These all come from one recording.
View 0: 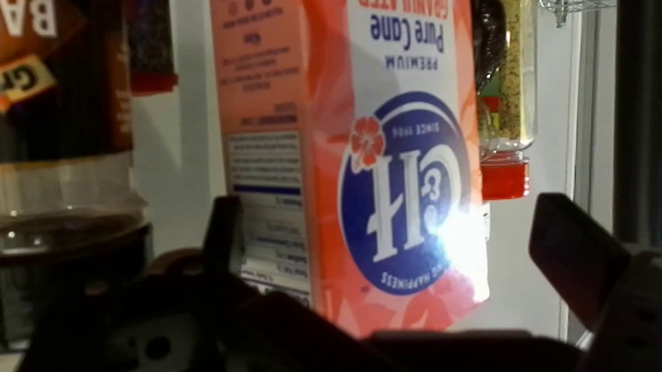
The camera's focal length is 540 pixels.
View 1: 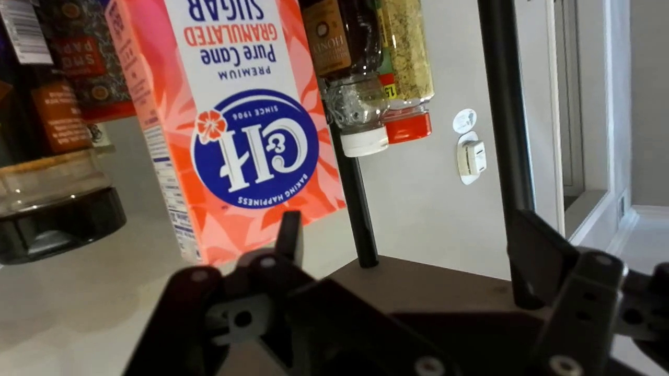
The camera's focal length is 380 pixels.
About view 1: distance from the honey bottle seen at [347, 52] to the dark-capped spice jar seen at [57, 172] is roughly 20.3cm
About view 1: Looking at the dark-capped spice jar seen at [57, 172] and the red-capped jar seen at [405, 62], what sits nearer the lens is the dark-capped spice jar.
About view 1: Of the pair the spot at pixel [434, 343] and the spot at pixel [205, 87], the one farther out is the spot at pixel [205, 87].
